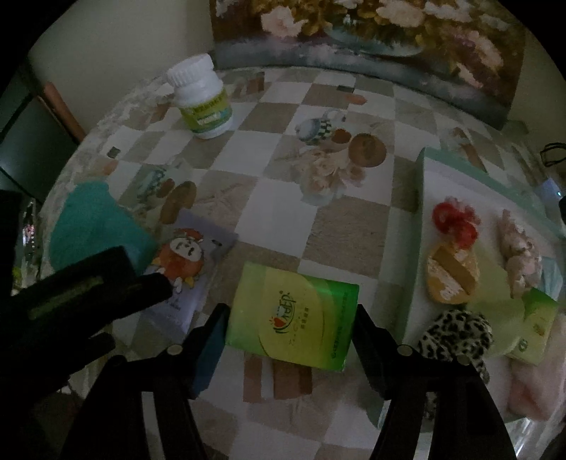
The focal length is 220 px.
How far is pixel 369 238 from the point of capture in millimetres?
166

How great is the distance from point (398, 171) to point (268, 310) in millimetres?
180

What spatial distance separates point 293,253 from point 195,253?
78mm

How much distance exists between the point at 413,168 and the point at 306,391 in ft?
0.73

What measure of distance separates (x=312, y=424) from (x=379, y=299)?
0.351ft

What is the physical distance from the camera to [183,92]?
0.541 ft

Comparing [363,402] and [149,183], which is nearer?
[363,402]

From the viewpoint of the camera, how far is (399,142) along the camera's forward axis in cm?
19.9

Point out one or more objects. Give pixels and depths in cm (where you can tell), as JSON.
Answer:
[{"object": "red scrunchie", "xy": [456, 221], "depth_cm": 13.2}, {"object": "teal cloth", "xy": [92, 226]}, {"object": "pale green tray", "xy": [421, 198], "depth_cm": 14.5}, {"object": "leopard scrunchie", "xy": [456, 336], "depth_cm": 10.3}, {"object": "green label", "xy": [208, 113], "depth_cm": 19.6}, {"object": "green tissue pack", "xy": [294, 311], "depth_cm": 10.3}]

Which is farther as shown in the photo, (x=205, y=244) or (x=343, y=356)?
(x=205, y=244)

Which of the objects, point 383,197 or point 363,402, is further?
point 383,197

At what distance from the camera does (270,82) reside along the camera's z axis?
0.903ft

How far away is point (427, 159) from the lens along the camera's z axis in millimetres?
169

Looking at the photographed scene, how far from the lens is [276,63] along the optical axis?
30.1cm

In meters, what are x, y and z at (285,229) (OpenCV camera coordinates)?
(-0.001, -0.016, 0.178)

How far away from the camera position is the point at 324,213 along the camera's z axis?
0.18 metres

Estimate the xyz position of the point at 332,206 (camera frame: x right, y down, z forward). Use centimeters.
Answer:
(3.9, -3.6, 18.0)

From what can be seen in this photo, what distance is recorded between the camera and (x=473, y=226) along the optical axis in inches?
5.06
